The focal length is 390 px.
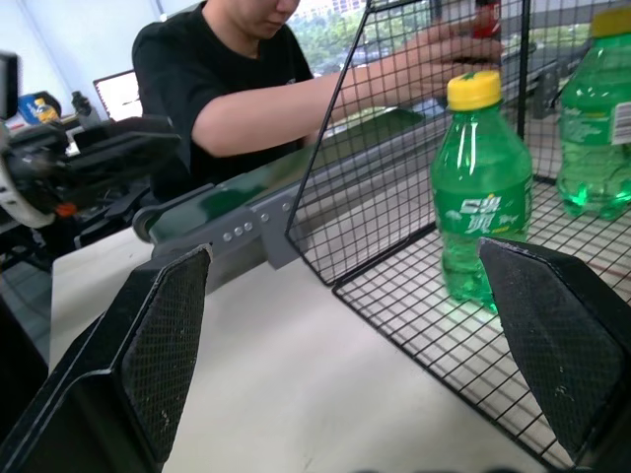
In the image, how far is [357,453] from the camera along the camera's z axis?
0.211 m

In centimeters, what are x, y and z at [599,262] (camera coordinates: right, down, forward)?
(21.8, 2.1, 29.0)

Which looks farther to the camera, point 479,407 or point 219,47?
point 219,47

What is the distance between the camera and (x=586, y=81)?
0.978ft

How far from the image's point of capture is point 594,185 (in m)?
0.323

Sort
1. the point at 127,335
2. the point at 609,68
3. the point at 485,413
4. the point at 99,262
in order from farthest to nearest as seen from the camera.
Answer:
the point at 99,262, the point at 609,68, the point at 485,413, the point at 127,335

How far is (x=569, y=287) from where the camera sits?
6.8cm

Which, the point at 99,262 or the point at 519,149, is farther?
the point at 99,262

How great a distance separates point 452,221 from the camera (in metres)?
0.250

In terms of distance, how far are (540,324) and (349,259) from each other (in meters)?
0.299

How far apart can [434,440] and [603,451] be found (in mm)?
166

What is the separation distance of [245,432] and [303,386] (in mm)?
46

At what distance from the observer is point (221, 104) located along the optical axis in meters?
0.519

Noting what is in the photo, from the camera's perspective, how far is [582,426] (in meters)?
0.066

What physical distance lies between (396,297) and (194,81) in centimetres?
42.8

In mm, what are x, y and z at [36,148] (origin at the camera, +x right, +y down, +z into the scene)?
(-181, -57, 256)

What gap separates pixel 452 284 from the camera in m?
0.279

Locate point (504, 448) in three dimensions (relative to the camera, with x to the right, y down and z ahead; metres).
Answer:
(0.098, 0.109, 0.196)

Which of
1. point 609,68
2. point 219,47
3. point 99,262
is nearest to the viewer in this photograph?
point 609,68

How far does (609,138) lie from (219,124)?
421 mm

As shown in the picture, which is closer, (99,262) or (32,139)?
(32,139)

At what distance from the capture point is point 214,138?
52.8 cm
